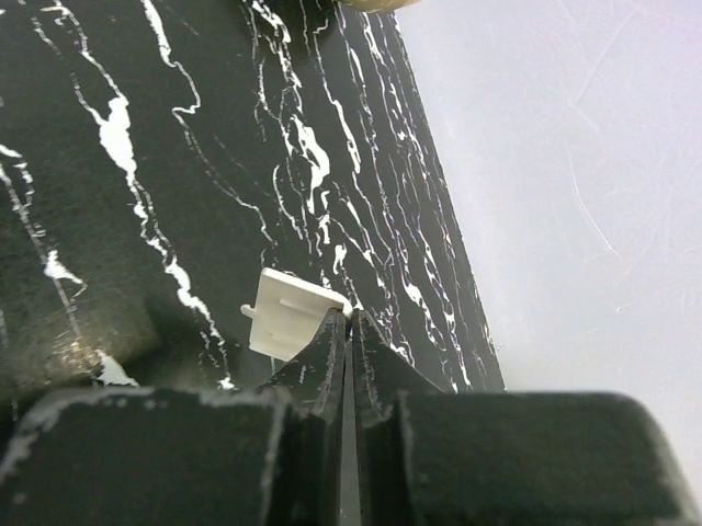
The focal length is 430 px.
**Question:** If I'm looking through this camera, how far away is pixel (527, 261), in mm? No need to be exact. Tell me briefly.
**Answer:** 532 mm.

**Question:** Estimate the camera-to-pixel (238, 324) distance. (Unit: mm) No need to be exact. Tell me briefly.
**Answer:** 177 mm or so.

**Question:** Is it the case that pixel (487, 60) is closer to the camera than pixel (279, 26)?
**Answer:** No

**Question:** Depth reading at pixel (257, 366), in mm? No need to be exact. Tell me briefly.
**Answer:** Its depth is about 181 mm.

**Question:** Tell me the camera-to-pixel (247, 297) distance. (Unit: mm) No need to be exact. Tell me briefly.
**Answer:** Its depth is about 185 mm.

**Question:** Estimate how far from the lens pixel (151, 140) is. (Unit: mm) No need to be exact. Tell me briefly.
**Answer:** 160 mm.

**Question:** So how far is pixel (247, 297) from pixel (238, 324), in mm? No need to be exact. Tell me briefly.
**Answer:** They're about 13 mm apart.

